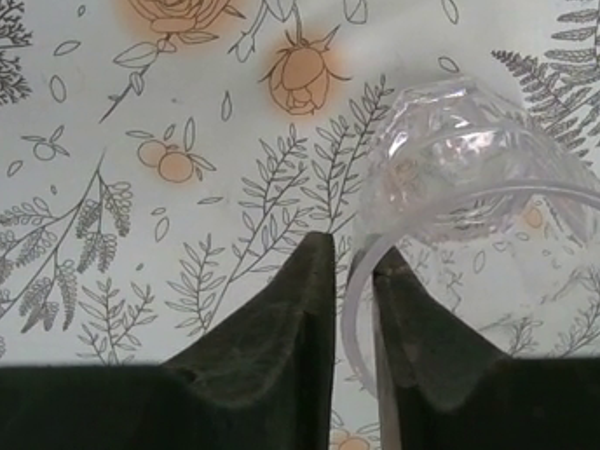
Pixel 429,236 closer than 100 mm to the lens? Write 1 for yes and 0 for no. 0
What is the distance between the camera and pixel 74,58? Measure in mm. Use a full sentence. Pixel 74,58 appears at a camera distance of 180 mm.
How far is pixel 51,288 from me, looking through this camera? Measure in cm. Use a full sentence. Looking through the camera, pixel 51,288 is about 22.3 cm away.
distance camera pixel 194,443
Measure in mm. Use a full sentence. From where the picture was taken, pixel 194,443 is about 45 mm away.
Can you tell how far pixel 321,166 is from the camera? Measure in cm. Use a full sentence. The estimated depth of pixel 321,166 from the camera is 19.6 cm.
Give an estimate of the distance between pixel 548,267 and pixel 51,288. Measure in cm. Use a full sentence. Taking depth into account, pixel 548,267 and pixel 51,288 are 15.6 cm apart.
